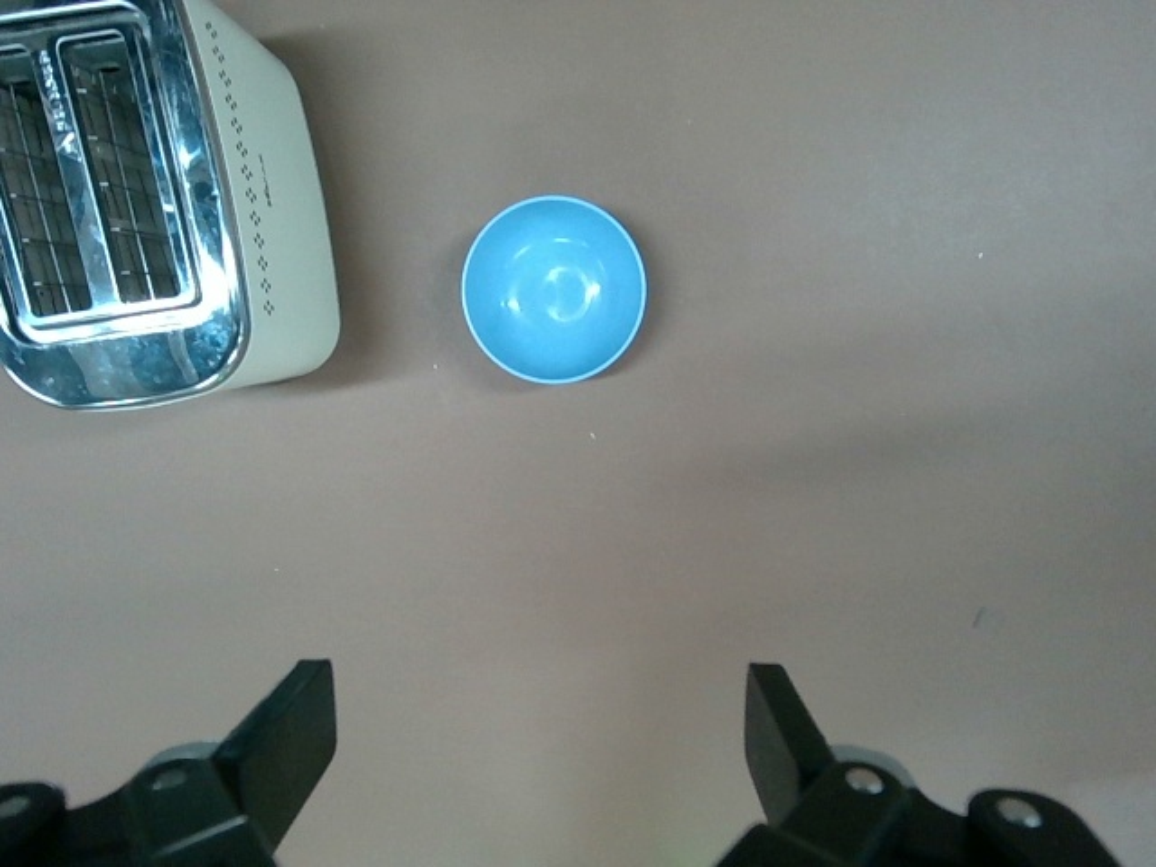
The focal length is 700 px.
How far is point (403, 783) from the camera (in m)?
0.639
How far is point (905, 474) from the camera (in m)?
0.587
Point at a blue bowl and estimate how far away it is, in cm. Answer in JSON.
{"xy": [551, 279], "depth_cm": 55.0}
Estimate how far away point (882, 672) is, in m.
0.618
